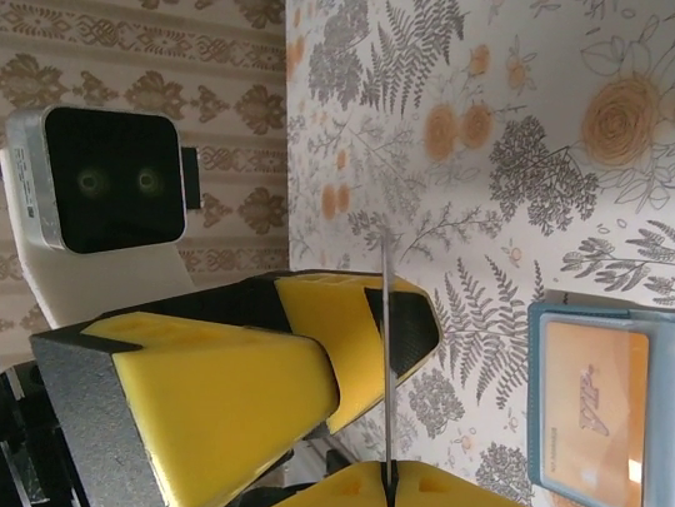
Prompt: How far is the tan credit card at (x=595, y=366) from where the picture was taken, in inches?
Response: ~9.2 in.

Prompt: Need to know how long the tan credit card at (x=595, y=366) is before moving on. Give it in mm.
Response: ~85 mm.

